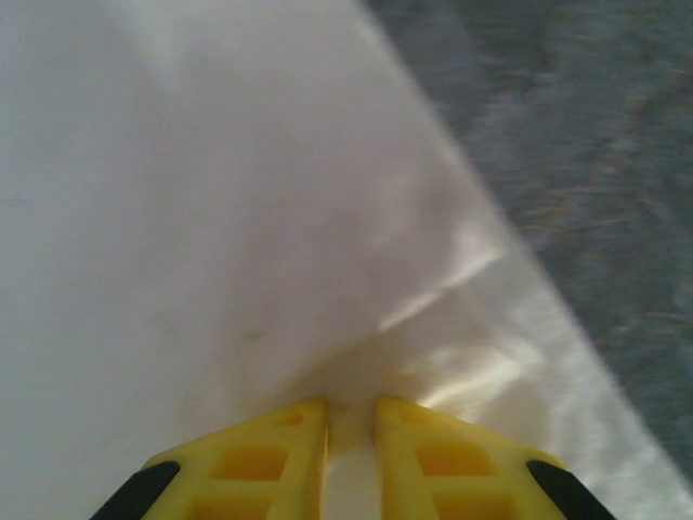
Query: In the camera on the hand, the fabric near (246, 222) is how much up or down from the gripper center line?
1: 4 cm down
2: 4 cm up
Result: 2
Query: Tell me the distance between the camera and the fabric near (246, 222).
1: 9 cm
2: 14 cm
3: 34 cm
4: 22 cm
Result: 1
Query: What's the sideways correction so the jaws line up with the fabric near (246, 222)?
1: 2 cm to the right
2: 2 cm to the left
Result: 2
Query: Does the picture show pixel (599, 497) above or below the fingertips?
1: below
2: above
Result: 1
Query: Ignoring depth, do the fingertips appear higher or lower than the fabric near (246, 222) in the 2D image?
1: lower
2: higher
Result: 1
